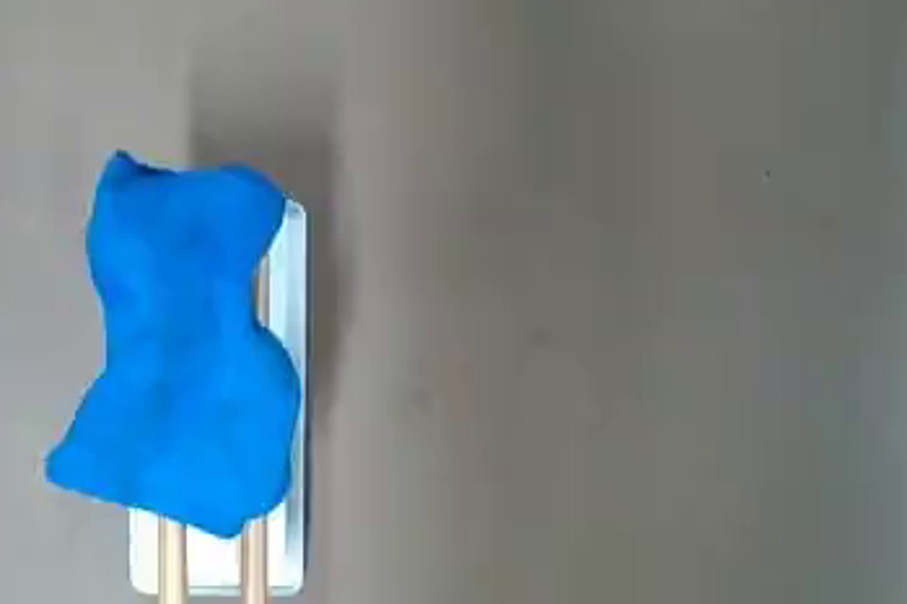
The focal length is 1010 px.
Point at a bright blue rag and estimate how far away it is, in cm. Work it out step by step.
Position in the image: (180, 434)
Opposite edges: (161, 514), (221, 169)
Size in pixels = √((221 - 161)² + (514 - 169)²) = 350 px
Physical size ≈ 15.6 cm
Distance = focal length · physical size / size in pixels = 1010 · 15.6 / 350 = 45.0 cm
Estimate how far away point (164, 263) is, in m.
0.437
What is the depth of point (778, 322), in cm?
61.1
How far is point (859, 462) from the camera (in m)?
0.618
